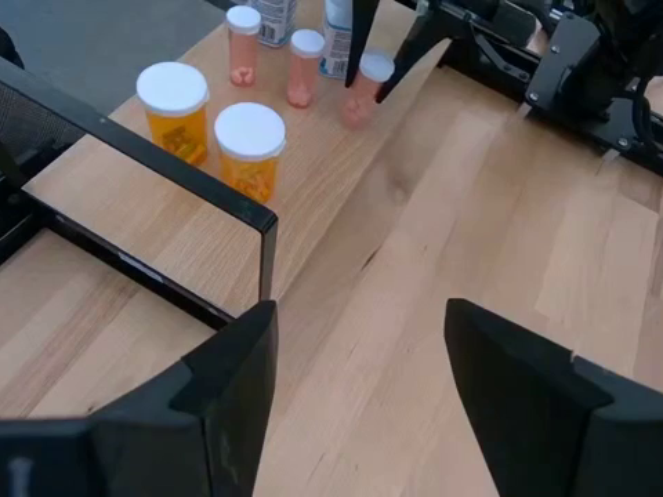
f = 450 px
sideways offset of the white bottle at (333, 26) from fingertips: 0.3 inches left
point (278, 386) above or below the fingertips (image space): below
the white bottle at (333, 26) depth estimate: 15.0 inches
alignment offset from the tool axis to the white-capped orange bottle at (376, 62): 1.0 inches right / 2.6 inches up
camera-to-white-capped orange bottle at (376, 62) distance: 13.2 inches
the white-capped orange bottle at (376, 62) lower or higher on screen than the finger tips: higher
